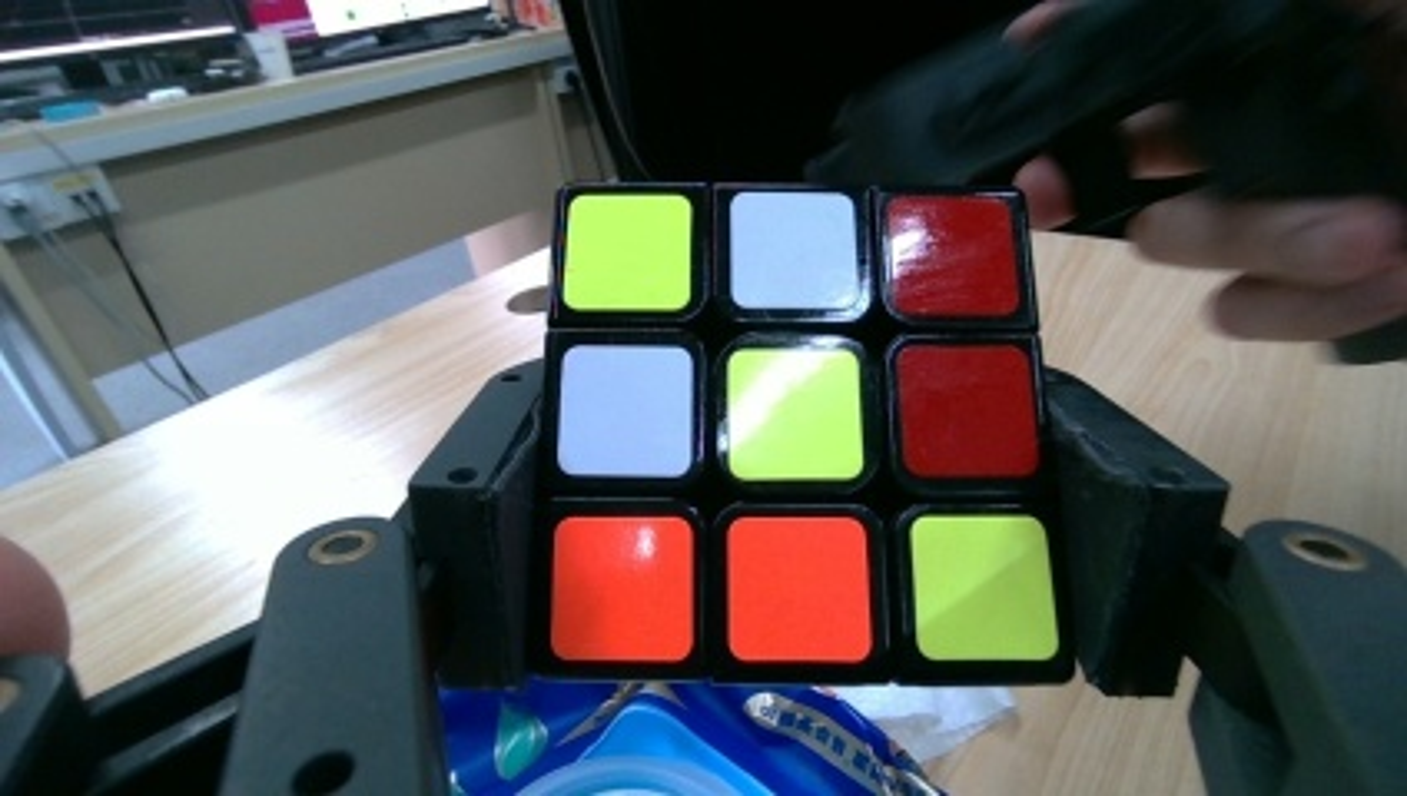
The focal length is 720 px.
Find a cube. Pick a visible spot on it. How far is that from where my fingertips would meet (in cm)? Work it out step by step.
Where the fingertips would meet: pixel (767, 411), depth ≈ 11.2 cm
Cube: pixel (798, 432), depth ≈ 8.5 cm
Forward = object depth − fingertip depth = 8.5 − 11.2 = -2.7 cm
Right of the fingertips ≈ 0.1 cm
Down from the fingertips ≈ 0.2 cm
Straight-line distance = √(forward² + right² + down²) = √((-2.7)² + 0.1² + 0.2²) = 2.7 cm
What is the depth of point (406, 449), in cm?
36.7
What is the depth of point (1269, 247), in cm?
16.2
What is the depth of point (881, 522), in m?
0.082
